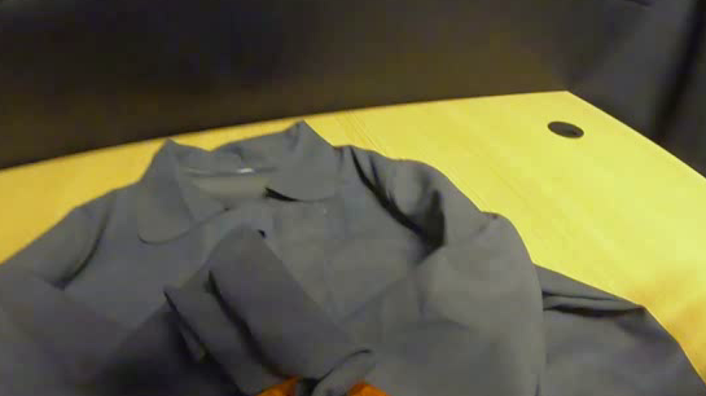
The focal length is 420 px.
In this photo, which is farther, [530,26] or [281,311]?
[530,26]

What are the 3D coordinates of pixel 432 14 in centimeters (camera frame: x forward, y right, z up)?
(45.0, 9.9, 25.0)

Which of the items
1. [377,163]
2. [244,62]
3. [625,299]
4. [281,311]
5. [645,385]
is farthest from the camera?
[244,62]

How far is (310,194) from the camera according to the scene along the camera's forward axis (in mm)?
367

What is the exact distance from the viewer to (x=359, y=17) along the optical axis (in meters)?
0.428

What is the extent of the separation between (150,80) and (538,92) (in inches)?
22.58

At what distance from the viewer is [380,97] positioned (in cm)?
53.9

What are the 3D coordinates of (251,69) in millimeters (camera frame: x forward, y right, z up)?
(447, -115, 169)

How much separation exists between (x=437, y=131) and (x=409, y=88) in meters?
0.087

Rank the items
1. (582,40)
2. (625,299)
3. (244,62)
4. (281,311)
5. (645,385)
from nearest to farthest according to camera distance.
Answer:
(281,311)
(645,385)
(625,299)
(244,62)
(582,40)

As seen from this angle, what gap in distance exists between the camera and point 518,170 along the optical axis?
0.429 meters

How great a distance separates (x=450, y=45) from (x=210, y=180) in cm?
35.2

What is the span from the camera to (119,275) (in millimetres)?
269

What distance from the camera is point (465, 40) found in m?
0.492

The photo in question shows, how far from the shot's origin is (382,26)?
447 millimetres

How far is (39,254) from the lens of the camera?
24.6cm

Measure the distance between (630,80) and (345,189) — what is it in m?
0.595

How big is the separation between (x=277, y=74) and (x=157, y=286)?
1.028 ft

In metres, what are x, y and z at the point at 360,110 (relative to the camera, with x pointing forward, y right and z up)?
(0.545, 0.011, 0.133)

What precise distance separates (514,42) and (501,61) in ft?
0.126

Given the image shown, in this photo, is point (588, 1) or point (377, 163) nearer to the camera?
point (377, 163)

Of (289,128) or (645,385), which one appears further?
(289,128)

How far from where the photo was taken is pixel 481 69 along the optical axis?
0.541 m
